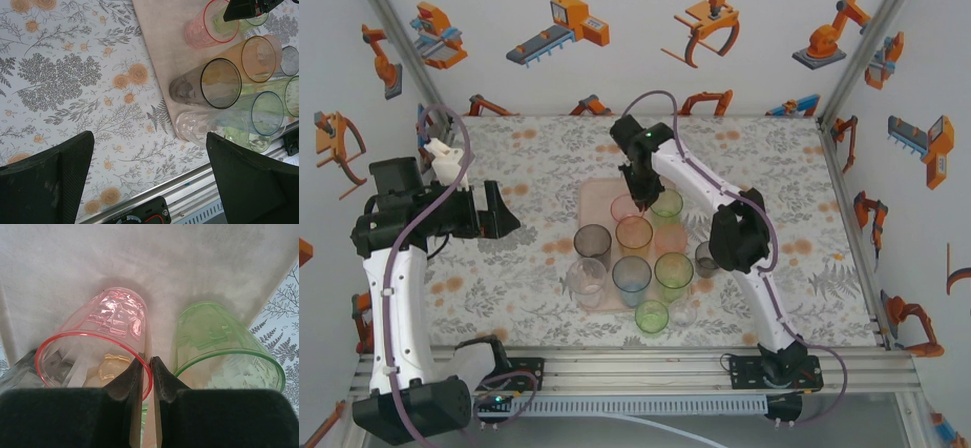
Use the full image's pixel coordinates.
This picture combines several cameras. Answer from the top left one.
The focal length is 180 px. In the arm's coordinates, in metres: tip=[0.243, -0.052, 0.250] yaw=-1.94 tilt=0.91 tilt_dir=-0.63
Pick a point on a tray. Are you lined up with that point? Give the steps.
Tray: at (163, 42)
Going straight down, the gripper lands at: (113, 121)
Offset right in the image ≈ 0.112 m
Offset up in the image ≈ 0.175 m
Image right, in the arm's axes = (cos(yaw), sin(yaw)) = (cos(-1.94), sin(-1.94)) = (-0.361, -0.933)
Image up, in the arm's axes = (-sin(yaw), cos(yaw)) = (0.933, -0.361)
Move = offset right × image right + offset up × image up = 0.112 × (-0.361, -0.933) + 0.175 × (0.933, -0.361) = (0.123, -0.168) m
Target = tip + move = (0.243, -0.052) + (0.123, -0.168) = (0.366, -0.220) m
Distance to move = √(0.123² + (-0.168)²) = 0.208 m
Lined up (within 0.02 m)? 0.208 ≥ 0.02, so no
